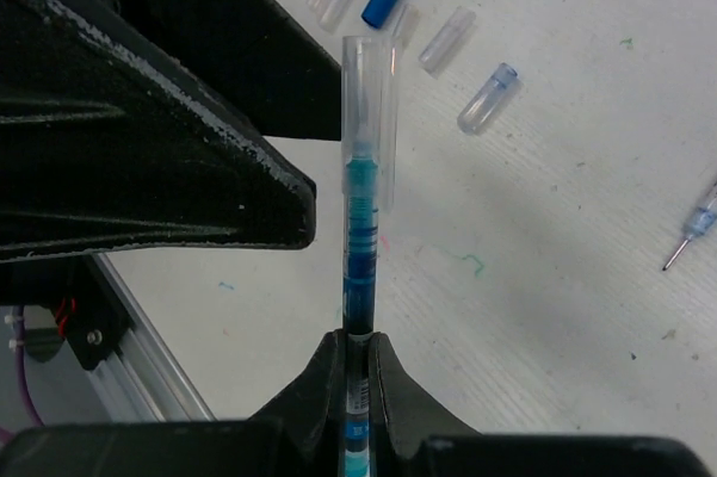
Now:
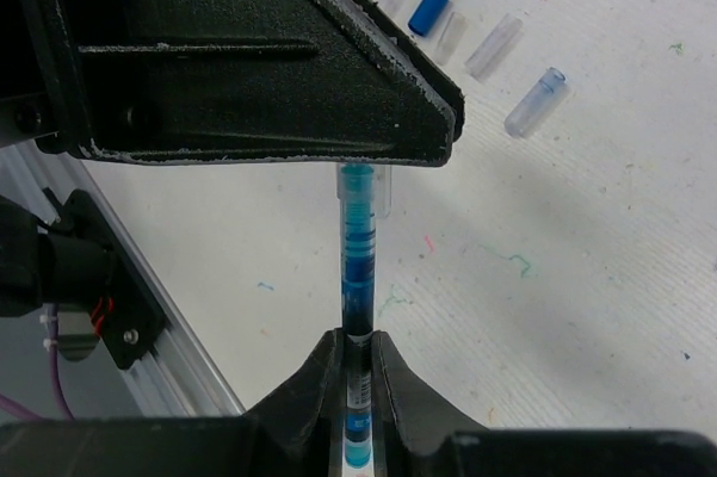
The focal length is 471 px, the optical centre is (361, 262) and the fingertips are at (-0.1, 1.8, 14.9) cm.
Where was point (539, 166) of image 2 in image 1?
[492, 164]
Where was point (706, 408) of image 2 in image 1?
[652, 408]
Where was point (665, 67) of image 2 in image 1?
[615, 63]
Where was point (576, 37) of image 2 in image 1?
[529, 31]
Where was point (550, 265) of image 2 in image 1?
[503, 265]
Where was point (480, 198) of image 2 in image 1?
[434, 197]
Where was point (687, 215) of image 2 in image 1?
[636, 215]
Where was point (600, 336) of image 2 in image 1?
[550, 337]
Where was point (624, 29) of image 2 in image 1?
[576, 22]
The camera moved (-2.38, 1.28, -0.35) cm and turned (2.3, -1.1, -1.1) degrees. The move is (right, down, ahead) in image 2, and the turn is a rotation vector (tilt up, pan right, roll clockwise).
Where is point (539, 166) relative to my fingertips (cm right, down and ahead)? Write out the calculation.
In image 1: (492, 164)
Lens distortion: small
Corrected for the turn = (492, 164) rotated by (-2.3, 1.1, 1.1) degrees = (502, 186)
Shift in x = 502 - 539 = -37 px
Pixels from centre = 502 - 361 = 141 px
Depth = (focal length * move right - pixels from centre * move ahead) / shift = (471 * (-2.38) - 141 * (-0.35)) / (-37) = (-1120.98 - (-49.35)) / (-37) = -1071.63 / (-37) = 29.0 cm
Right of the camera = (x - centre x) * depth / focal length = (539 - 361) * 29.0 / 471 = 11.0 cm
Down from the camera = (y - centre y) * depth / focal length = (166 - 262) * 29.0 / 471 = -5.9 cm
Offset = (right, down, depth) - fingertips = (11.0, -5.9, 29.0) - (-0.1, 1.8, 14.9) = (11.1, -7.7, 14.1) cm
Is that point where the fingertips would close? no
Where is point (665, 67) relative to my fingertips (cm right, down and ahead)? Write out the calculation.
In image 1: (615, 63)
Lens distortion: small
Corrected for the turn = (615, 63) rotated by (-2.3, 1.1, 1.1) degrees = (626, 88)
Shift in x = 626 - 665 = -39 px
Pixels from centre = 626 - 361 = 265 px
Depth = (focal length * move right - pixels from centre * move ahead) / shift = (471 * (-2.38) - 265 * (-0.35)) / (-39) = (-1120.98 - (-92.75)) / (-39) = -1028.23 / (-39) = 26.4 cm
Right of the camera ≈ 17.3 cm
Down from the camera ≈ -11.1 cm
Offset = (right, down, depth) - fingertips = (17.3, -11.1, 26.4) - (-0.1, 1.8, 14.9) = (17.4, -12.9, 11.5) cm
Is that point where the fingertips would close? no
